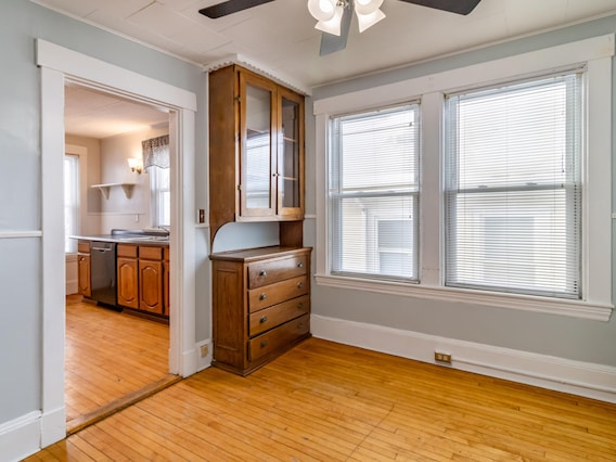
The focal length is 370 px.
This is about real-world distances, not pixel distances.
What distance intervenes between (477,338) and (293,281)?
1552mm

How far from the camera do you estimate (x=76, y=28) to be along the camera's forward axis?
6.84ft

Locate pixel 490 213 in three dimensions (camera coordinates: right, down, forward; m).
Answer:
(1.36, -0.13, 2.80)

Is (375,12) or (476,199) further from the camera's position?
(476,199)

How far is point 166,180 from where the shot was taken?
4976mm

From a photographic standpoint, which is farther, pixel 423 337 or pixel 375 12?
pixel 423 337

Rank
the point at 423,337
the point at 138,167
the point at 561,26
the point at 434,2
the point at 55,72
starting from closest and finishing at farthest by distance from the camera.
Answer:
the point at 434,2, the point at 55,72, the point at 561,26, the point at 423,337, the point at 138,167

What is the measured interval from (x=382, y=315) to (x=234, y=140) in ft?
6.30

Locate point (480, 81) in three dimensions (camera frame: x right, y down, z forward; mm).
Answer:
(1266, -1094, 2747)

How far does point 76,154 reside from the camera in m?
5.41

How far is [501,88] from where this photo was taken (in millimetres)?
2729

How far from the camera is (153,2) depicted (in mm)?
2019

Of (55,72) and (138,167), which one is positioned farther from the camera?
(138,167)

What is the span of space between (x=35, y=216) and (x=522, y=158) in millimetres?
3110

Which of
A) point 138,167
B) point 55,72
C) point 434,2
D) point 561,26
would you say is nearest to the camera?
point 434,2

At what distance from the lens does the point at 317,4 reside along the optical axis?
1.53m

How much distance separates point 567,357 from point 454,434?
1.09 meters

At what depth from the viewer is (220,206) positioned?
2842 millimetres

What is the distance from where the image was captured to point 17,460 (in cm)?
181

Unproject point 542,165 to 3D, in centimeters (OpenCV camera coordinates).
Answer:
(163, -45, 261)

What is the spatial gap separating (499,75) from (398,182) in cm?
104

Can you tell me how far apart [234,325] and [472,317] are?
1819 mm

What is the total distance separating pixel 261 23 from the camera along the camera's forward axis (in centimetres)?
227
